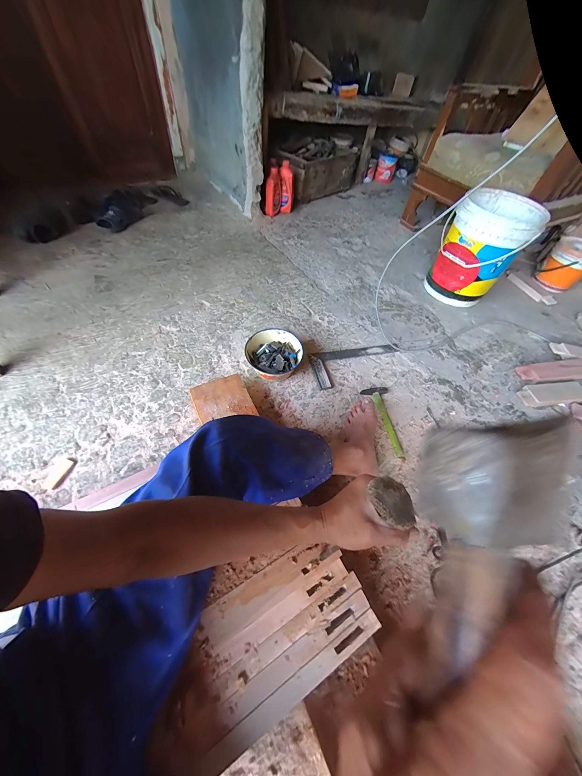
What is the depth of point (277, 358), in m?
0.846
